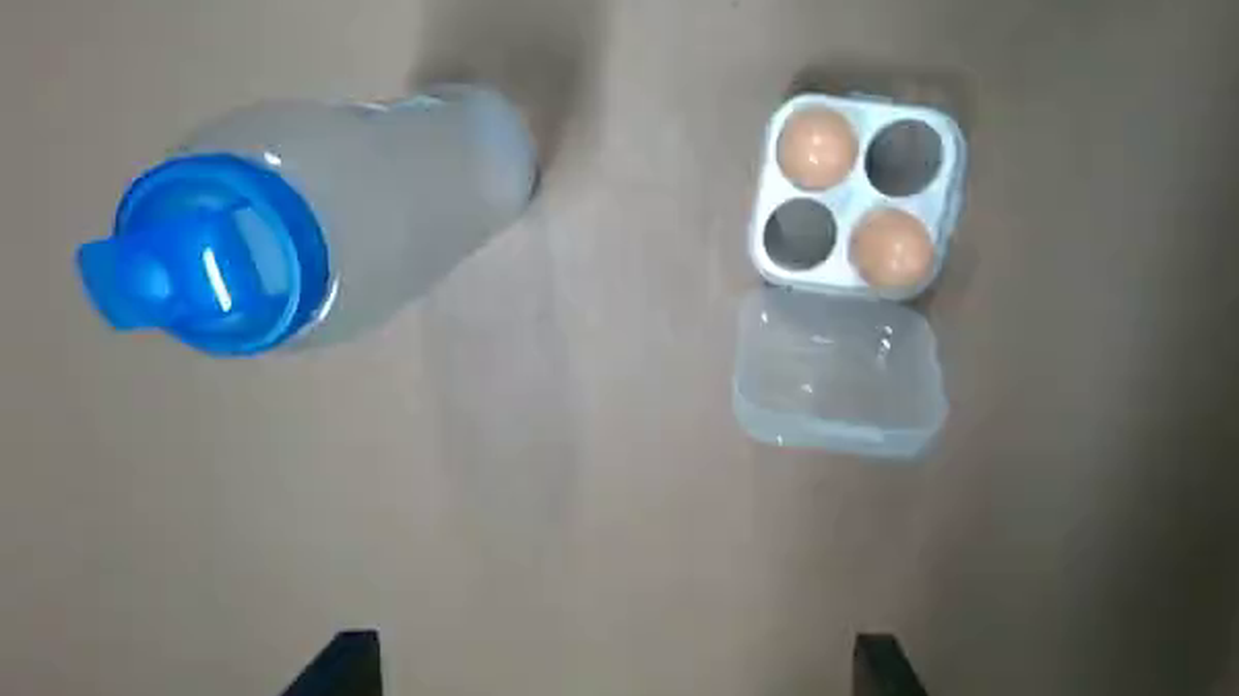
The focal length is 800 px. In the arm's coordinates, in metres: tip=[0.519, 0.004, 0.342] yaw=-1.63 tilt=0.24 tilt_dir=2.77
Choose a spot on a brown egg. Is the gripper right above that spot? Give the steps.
Brown egg: pixel (818, 143)
Going straight down, the gripper lands at: (703, 267)
Offset right in the image ≈ 0.061 m
Offset up in the image ≈ 0.074 m
Image right, in the arm's axes = (cos(yaw), sin(yaw)) = (cos(-1.63), sin(-1.63)) = (-0.059, -0.998)
Image up, in the arm's axes = (-sin(yaw), cos(yaw)) = (0.998, -0.059)
Move = offset right · image right + offset up · image up = 0.061 · (-0.059, -0.998) + 0.074 · (0.998, -0.059) = (0.070, -0.065) m
New position = tip + move = (0.519, 0.004) + (0.070, -0.065) = (0.589, -0.061) m
Distance to move = √(0.070² + (-0.065)²) = 0.096 m
Lined up (within 0.02 m)? 0.096 ≥ 0.02, so no
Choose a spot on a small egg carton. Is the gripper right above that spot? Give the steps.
Small egg carton: pixel (911, 160)
Going straight down, the gripper lands at: (703, 267)
Offset right in the image ≈ 0.111 m
Offset up in the image ≈ 0.065 m
Image right, in the arm's axes = (cos(yaw), sin(yaw)) = (cos(-1.63), sin(-1.63)) = (-0.059, -0.998)
Image up, in the arm's axes = (-sin(yaw), cos(yaw)) = (0.998, -0.059)
Move = offset right · image right + offset up · image up = 0.111 · (-0.059, -0.998) + 0.065 · (0.998, -0.059) = (0.058, -0.115) m
New position = tip + move = (0.519, 0.004) + (0.058, -0.115) = (0.577, -0.111) m
Distance to move = √(0.058² + (-0.115)²) = 0.129 m
Lined up (within 0.02 m)? 0.129 ≥ 0.02, so no
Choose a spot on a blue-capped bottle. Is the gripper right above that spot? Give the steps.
Blue-capped bottle: pixel (300, 219)
Going straight down, the gripper lands at: (703, 267)
Offset right in the image ≈ -0.113 m
Offset up in the image ≈ 0.065 m
Image right, in the arm's axes = (cos(yaw), sin(yaw)) = (cos(-1.63), sin(-1.63)) = (-0.059, -0.998)
Image up, in the arm's axes = (-sin(yaw), cos(yaw)) = (0.998, -0.059)
Move = offset right · image right + offset up · image up = -0.113 · (-0.059, -0.998) + 0.065 · (0.998, -0.059) = (0.072, 0.109) m
New position = tip + move = (0.519, 0.004) + (0.072, 0.109) = (0.591, 0.113) m
Distance to move = √(0.072² + 0.109²) = 0.131 m
Lined up (within 0.02 m)? 0.131 ≥ 0.02, so no
